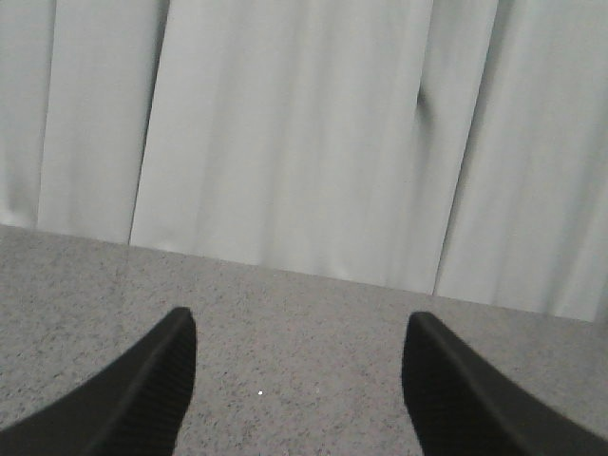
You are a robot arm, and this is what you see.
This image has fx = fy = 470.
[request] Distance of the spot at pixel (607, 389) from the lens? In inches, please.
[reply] 20in
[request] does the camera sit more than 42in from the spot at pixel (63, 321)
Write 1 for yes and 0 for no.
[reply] 0
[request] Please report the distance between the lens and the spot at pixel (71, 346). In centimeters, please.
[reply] 40cm
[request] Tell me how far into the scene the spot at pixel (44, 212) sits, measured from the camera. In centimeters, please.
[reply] 61cm
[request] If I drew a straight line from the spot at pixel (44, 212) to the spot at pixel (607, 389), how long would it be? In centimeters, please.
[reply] 70cm
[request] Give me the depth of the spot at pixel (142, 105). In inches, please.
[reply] 23in
